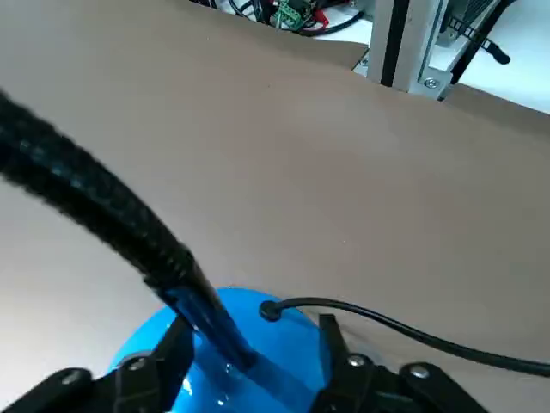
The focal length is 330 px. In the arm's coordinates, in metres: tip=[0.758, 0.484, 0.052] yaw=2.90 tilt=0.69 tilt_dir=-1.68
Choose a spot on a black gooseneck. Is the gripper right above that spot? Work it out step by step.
Black gooseneck: at (95, 216)
Where the gripper would land: (266, 336)
Offset right in the image ~ -0.002 m
Offset up in the image ~ -0.013 m (measured parallel to the ground, though from here the point appears above the landing spot)
Image right, in the arm's axes = (cos(yaw), sin(yaw)) = (cos(2.90), sin(2.90)) = (-0.971, 0.239)
Image up, in the arm's axes = (-sin(yaw), cos(yaw)) = (-0.239, -0.971)
Move = offset right * image right + offset up * image up = -0.002 * (-0.971, 0.239) + (-0.013) * (-0.239, -0.971) = (0.005, 0.012) m
New position = tip + move = (0.758, 0.484) + (0.005, 0.012) = (0.763, 0.496) m
Length of the move = sqrt(0.005**2 + 0.012**2) = 0.013 m
Lined up (within 0.02 m)? 0.013 < 0.02, so yes
